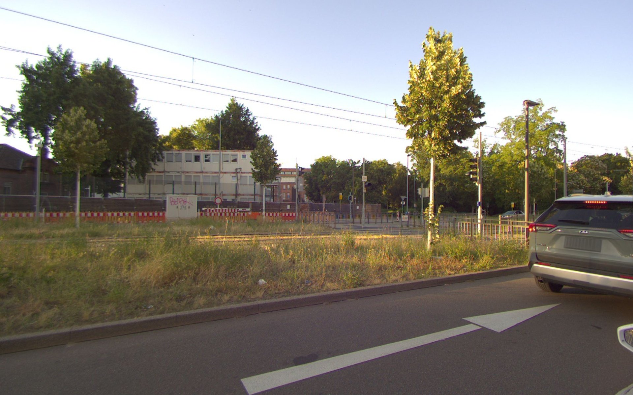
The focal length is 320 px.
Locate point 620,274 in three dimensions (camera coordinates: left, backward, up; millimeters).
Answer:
(-3930, -4231, -930)

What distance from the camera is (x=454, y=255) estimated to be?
26.1 feet

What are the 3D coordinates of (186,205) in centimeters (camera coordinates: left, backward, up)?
(1023, -2503, -42)

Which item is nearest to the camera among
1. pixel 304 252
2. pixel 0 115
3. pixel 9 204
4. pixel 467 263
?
pixel 467 263

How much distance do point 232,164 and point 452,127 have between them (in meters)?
37.1

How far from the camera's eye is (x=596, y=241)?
4488 millimetres

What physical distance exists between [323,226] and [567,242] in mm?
15529

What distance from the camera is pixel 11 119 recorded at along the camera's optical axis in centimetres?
3337

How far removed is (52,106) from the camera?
28643 millimetres

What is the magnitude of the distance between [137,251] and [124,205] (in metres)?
26.7

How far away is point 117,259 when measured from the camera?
23.9ft

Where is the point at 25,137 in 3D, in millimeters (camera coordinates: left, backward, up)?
(31993, -35375, 6546)

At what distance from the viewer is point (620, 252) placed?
13.9ft

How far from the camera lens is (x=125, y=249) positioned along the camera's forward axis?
7.65 meters

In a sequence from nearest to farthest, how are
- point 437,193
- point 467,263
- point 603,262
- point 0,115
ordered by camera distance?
point 603,262, point 467,263, point 0,115, point 437,193

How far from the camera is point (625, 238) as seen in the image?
4221 millimetres

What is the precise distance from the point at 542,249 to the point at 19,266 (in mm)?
9561

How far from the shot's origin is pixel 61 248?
24.4ft

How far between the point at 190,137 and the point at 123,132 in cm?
2757

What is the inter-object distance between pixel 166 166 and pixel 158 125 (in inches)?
303

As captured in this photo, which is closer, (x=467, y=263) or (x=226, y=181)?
(x=467, y=263)

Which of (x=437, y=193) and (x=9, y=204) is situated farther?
(x=437, y=193)

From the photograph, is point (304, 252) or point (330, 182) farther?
point (330, 182)
